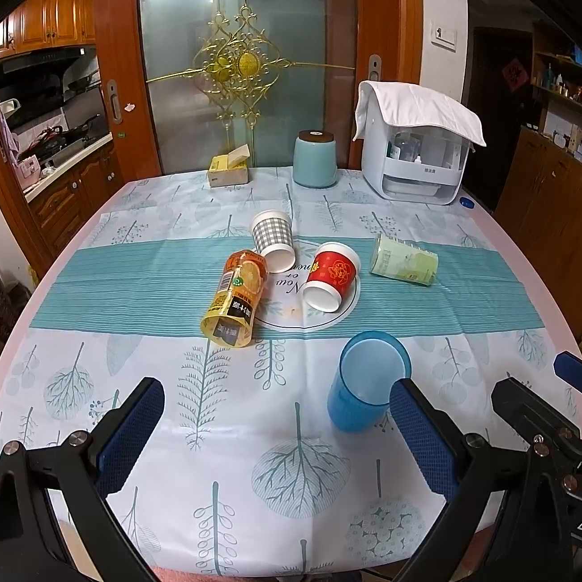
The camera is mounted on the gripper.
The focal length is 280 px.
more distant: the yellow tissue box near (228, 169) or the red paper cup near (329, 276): yellow tissue box
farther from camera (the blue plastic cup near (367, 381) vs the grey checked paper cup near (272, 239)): grey checked paper cup
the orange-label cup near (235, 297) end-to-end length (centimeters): 13.3
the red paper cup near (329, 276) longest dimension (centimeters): 9.9
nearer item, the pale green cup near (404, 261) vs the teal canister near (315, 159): pale green cup
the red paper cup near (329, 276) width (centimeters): 6.1
